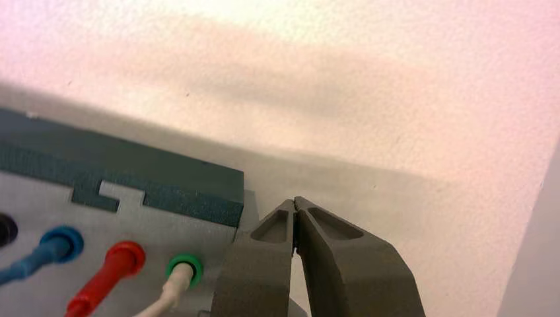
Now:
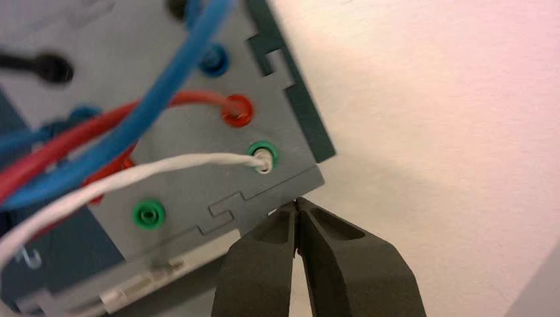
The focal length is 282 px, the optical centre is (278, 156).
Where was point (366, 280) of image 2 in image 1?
on the gripper
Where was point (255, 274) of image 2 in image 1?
on the gripper
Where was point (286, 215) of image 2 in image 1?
on the gripper
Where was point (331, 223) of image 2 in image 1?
on the gripper
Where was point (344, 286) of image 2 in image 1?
on the gripper
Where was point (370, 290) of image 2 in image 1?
on the gripper
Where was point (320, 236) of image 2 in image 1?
on the gripper
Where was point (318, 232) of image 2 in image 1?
on the gripper
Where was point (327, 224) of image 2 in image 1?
on the gripper
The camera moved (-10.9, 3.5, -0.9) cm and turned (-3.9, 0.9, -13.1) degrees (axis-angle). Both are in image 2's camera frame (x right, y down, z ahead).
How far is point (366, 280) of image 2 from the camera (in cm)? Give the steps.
In image 1: it moves with the camera, so can't triangulate
Estimated depth ≈ 7.1 cm
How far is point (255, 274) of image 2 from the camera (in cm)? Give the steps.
In image 1: it moves with the camera, so can't triangulate
Estimated depth ≈ 7.1 cm
